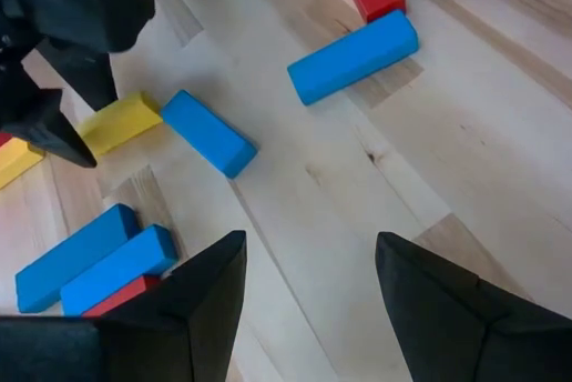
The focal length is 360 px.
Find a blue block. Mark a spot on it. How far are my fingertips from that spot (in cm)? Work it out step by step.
Where the fingertips would meet: pixel (314, 248), depth: about 11.0 cm
Blue block: pixel (382, 42), depth: about 20.5 cm
Forward = object depth - fingertip depth = 20.5 - 11.0 = 9.5 cm
Right of the fingertips: about 4.8 cm
Down from the fingertips: about -10.1 cm
Straight-line distance = sqrt(forward^2 + right^2 + down^2) = sqrt(9.5^2 + 4.8^2 + (-10.1)^2) = 14.7 cm
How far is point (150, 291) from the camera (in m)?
0.067
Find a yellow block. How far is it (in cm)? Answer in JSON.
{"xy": [16, 156], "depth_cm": 28.7}
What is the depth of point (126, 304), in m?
0.063
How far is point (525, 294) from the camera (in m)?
0.152
